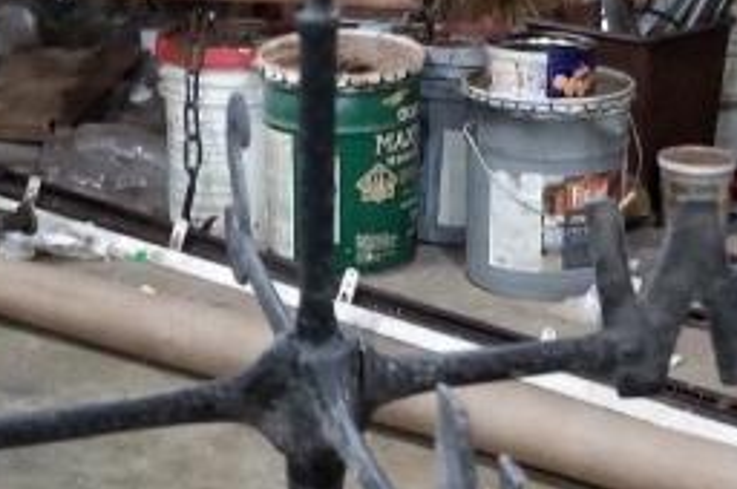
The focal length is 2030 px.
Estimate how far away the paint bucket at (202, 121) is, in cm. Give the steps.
Edge pixels: (183, 32), (203, 232)
Actual span ≈ 38.1 cm
Span in the image = sqrt((203 - 183)^2 + (232 - 32)^2) = 201 px
Distance = focal length * actual span / span in the image = 2030 * 38.1 / 201 = 384.8 cm
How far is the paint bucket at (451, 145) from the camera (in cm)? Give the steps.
Edge pixels: (454, 43), (432, 246)
Actual span ≈ 38.3 cm
Span in the image = sqrt((454 - 432)^2 + (246 - 43)^2) = 204 px
Distance = focal length * actual span / span in the image = 2030 * 38.3 / 204 = 381.1 cm
